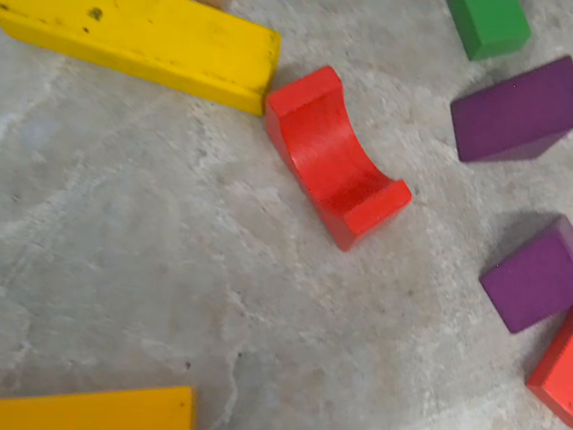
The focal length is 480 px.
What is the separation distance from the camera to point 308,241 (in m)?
0.199

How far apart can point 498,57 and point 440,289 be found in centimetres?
11.4

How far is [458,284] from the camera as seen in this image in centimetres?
19.6

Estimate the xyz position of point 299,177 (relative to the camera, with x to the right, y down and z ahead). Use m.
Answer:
(0.007, -0.013, 0.196)

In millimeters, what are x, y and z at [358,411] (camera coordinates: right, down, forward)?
(28, 72, 183)

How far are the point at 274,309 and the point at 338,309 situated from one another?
25mm

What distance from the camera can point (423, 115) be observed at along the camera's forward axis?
21.4 cm

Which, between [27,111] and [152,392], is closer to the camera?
[152,392]

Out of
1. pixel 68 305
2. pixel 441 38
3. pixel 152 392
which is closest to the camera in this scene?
pixel 152 392

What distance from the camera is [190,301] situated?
19.3cm

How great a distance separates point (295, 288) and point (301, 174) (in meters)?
0.042

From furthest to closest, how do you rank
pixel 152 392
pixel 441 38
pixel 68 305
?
pixel 441 38, pixel 68 305, pixel 152 392

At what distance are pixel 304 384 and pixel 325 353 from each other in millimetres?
13

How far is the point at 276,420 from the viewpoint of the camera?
18.3 cm

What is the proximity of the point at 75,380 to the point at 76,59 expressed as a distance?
110 millimetres

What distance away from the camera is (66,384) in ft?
0.611

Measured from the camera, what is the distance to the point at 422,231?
20.1cm

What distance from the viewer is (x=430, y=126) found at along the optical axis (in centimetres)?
21.3

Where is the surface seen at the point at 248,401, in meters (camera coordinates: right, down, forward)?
(-0.013, 0.065, 0.185)

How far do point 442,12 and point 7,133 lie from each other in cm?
18.1

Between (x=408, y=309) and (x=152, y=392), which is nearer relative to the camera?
(x=152, y=392)

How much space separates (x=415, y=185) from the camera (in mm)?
206

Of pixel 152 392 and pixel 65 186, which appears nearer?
pixel 152 392
